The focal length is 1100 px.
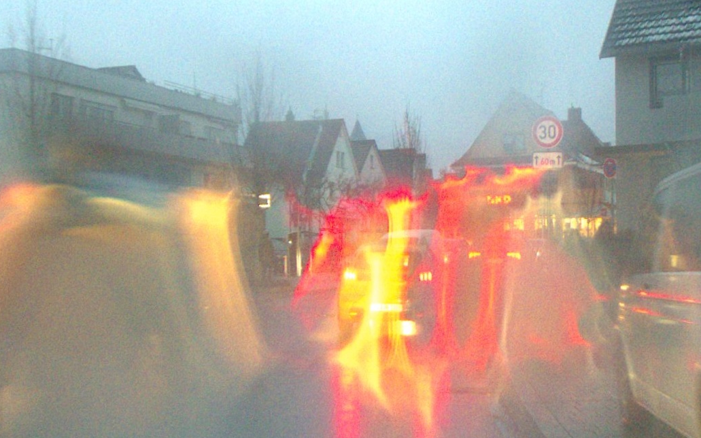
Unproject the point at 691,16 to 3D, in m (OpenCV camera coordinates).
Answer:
(9.96, -5.63, 32.52)

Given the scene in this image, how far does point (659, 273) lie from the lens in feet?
27.4

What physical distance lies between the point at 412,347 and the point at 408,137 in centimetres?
3049

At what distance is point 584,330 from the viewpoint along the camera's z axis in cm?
2035

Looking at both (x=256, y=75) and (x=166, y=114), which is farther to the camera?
(x=166, y=114)

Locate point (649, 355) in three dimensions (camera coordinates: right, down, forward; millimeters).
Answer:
(2149, 937, 7945)

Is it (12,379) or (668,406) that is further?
(12,379)

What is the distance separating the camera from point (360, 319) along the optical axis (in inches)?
690

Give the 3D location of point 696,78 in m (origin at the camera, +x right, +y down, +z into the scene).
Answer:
(9.90, -3.83, 31.82)

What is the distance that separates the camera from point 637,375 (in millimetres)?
8383

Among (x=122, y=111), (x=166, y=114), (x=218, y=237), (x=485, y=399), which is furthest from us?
(x=166, y=114)

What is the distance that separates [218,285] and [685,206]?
32344 mm

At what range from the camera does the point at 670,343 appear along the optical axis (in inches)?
273

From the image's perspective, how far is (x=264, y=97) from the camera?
3427cm

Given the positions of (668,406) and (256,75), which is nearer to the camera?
(668,406)

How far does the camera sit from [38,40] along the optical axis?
2078 centimetres

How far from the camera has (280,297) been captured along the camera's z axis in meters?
33.0

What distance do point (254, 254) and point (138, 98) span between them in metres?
23.9

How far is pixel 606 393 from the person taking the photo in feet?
35.6

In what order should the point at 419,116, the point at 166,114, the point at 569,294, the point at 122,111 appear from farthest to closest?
the point at 166,114, the point at 122,111, the point at 419,116, the point at 569,294

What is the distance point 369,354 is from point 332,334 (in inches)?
26.0

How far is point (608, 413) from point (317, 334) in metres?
8.26

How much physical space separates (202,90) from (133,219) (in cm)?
3352
